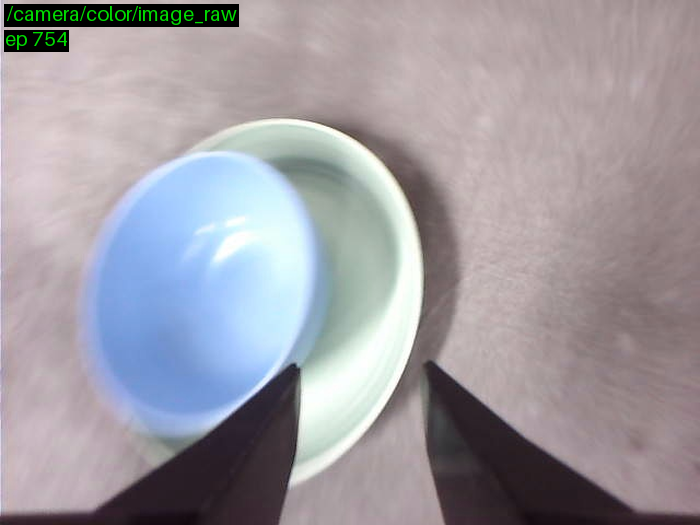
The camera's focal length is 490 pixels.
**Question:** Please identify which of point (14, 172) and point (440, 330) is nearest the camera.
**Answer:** Point (440, 330) is nearer the lens.

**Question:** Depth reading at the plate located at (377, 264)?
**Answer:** About 25.7 cm.

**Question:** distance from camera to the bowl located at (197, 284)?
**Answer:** Approximately 29.1 cm.

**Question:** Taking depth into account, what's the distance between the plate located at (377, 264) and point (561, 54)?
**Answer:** roughly 14.1 cm

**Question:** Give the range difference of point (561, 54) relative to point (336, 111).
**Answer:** Something like -4.9 cm.

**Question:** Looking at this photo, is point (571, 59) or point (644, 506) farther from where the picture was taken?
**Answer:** Point (571, 59) is more distant.

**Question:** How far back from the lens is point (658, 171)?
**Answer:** Close to 22.0 cm.

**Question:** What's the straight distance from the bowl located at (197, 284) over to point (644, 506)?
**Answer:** I get 24.3 cm.

